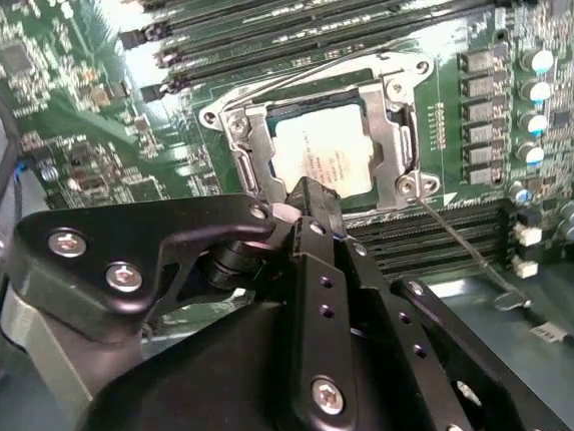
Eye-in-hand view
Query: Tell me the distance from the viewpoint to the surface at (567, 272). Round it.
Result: roughly 0.21 meters
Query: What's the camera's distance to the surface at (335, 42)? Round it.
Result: roughly 0.16 meters
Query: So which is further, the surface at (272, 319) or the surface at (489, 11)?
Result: the surface at (489, 11)
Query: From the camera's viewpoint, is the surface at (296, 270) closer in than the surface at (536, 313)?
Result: yes
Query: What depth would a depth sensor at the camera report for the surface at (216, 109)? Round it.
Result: roughly 0.18 meters
